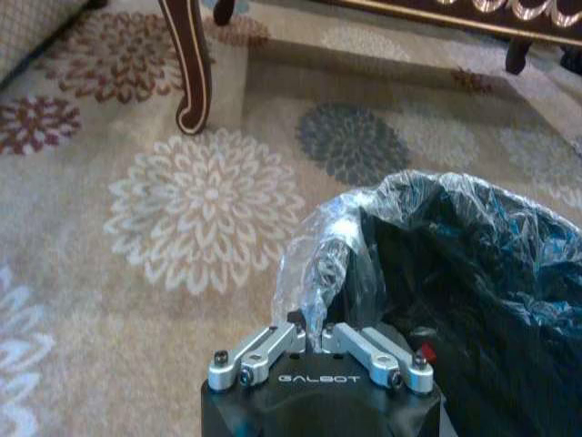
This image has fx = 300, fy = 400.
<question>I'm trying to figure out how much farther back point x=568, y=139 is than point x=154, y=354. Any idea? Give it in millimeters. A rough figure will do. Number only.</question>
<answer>687</answer>
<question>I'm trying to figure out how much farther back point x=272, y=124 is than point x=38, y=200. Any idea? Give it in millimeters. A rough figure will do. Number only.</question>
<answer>298</answer>
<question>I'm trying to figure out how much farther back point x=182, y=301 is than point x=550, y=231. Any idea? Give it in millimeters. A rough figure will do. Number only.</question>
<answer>327</answer>
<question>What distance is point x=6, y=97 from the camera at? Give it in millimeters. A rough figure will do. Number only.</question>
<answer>788</answer>
